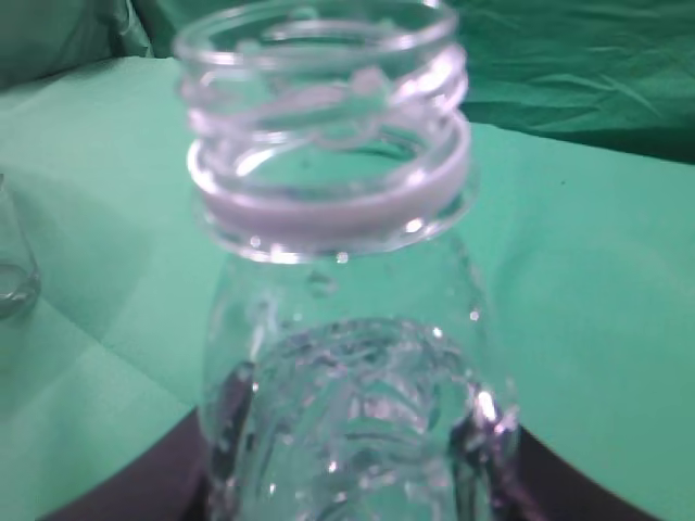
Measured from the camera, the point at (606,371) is 9.7 inches away.
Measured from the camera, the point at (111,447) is 9.4 inches away.
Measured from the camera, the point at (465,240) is 13.6 inches away.
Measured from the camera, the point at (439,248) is 13.3 inches away.
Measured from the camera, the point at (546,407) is 9.3 inches away.
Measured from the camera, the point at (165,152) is 20.0 inches away.
